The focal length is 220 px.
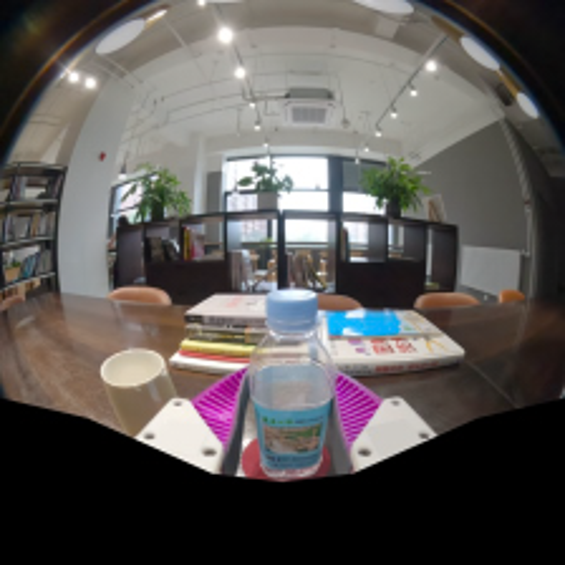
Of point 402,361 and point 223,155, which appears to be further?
point 223,155

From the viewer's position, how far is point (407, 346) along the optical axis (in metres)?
0.349

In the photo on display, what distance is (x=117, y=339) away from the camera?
1.336 feet

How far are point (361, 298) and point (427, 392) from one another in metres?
1.288

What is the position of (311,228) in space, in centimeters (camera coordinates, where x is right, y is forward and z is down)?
(76.8, 584.9, -145.5)

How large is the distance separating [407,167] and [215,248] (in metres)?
5.292

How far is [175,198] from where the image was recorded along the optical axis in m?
1.631

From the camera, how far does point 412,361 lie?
30.3cm

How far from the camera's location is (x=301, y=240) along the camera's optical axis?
5.912 m

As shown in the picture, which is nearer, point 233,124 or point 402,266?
point 402,266

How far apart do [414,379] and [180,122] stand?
5.981 m

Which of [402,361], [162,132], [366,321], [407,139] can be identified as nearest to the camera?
[402,361]

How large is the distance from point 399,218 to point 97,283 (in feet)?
11.083

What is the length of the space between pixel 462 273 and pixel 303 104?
3888 mm

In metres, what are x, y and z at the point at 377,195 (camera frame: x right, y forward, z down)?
(0.750, 1.557, -0.691)

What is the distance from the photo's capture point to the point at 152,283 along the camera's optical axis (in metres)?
1.522

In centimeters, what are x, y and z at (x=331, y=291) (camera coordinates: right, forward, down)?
(33.4, 149.8, 6.5)

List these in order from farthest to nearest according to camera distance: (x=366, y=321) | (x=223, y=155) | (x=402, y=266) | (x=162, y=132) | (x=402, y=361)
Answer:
(x=223, y=155), (x=162, y=132), (x=402, y=266), (x=366, y=321), (x=402, y=361)

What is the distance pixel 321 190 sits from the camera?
5.712 meters

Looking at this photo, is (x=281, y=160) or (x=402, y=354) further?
(x=281, y=160)

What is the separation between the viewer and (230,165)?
5707 mm

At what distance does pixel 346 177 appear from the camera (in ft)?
18.442

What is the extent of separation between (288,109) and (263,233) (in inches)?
144.60
